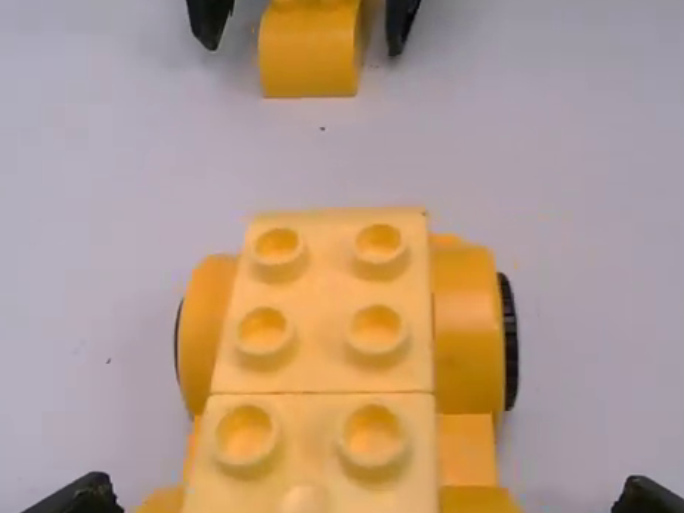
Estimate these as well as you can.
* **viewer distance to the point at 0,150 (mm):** 199
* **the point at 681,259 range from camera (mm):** 137
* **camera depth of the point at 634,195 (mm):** 153
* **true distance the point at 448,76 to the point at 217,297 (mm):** 132
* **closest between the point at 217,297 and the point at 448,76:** point at 217,297
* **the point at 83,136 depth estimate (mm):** 199
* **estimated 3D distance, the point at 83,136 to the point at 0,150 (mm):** 28
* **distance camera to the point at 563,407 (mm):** 115
